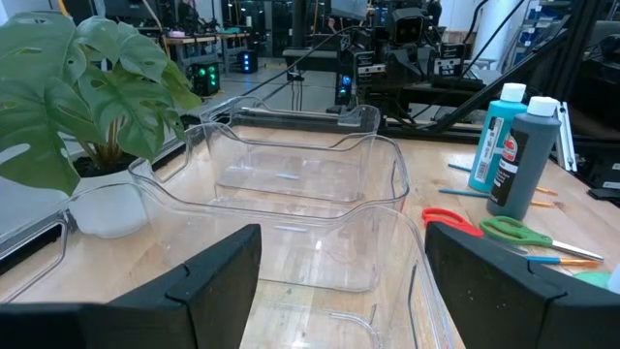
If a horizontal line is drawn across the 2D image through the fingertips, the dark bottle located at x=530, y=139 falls above it.
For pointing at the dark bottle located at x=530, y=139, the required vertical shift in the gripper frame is down.
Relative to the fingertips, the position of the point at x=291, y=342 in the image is lower.
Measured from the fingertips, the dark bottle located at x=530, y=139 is 369 mm away.
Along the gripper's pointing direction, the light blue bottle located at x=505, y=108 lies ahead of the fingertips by 346 mm.
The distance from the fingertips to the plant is 245 mm.
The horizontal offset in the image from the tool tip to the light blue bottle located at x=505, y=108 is 258 mm to the right.
